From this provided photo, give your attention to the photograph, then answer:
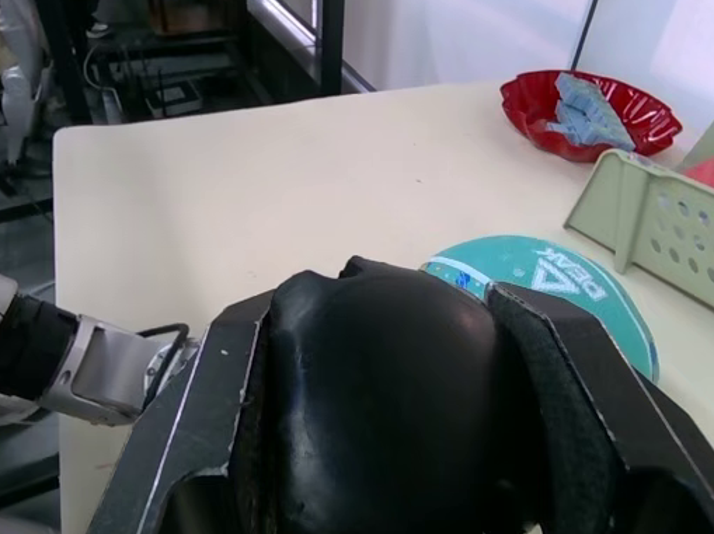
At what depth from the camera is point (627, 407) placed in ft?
0.20

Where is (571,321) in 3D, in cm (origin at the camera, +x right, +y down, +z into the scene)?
(2.8, 0.7, 7.3)

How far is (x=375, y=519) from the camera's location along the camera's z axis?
2.54 inches

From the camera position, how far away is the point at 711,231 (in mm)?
460

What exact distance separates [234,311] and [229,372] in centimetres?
1.6

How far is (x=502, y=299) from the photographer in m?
0.09

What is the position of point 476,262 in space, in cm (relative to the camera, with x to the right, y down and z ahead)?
(6.9, -0.3, 32.4)

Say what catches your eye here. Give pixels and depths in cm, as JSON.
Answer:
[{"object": "black T-handle", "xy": [385, 421], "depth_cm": 6.9}]

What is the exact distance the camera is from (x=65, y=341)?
0.32 meters

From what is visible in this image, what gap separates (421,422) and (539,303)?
0.083 feet

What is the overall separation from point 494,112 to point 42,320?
671 mm

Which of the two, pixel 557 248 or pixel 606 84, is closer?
pixel 557 248

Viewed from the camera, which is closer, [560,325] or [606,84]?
[560,325]

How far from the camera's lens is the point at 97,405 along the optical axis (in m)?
0.33

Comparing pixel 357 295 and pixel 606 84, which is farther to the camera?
pixel 606 84

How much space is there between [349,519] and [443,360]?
0.02 metres

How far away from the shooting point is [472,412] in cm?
7.1

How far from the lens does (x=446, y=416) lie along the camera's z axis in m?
0.07
